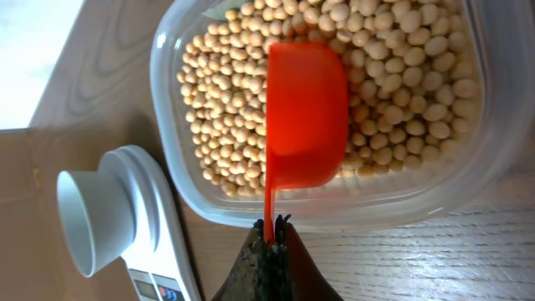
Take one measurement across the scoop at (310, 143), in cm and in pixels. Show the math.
Actual span ~ 2.9 cm
Opposite edges: (267, 142), (345, 144)
Apparent span = sqrt((345 - 267)**2 + (144 - 142)**2) = 78 px
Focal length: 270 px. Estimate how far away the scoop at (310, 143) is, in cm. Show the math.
Depth = focal length * actual span / apparent span = 270 * 2.9 / 78 = 10.0 cm
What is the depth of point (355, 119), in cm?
11.2
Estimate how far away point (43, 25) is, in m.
0.440
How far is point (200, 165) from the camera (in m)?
0.164
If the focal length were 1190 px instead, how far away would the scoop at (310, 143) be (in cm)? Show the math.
Depth = focal length * actual span / apparent span = 1190 * 2.9 / 78 = 44.2 cm
